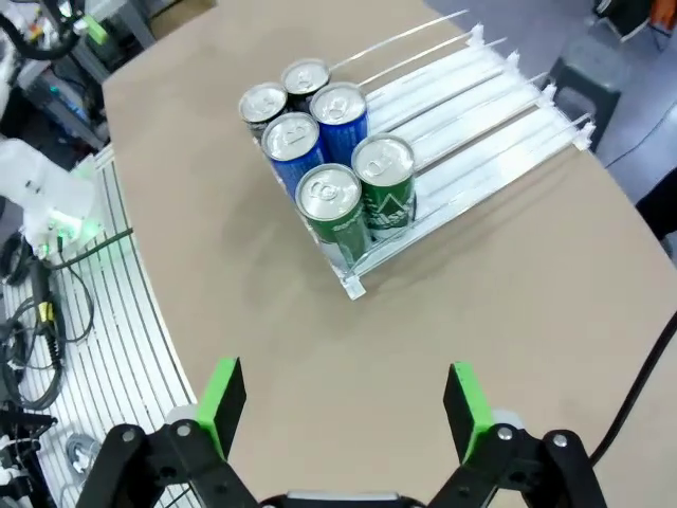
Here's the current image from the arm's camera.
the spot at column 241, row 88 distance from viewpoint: 0.549 m
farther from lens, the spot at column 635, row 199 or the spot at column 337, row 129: the spot at column 635, row 199
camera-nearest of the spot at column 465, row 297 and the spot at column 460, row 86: the spot at column 465, row 297
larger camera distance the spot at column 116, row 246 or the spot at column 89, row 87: the spot at column 89, row 87
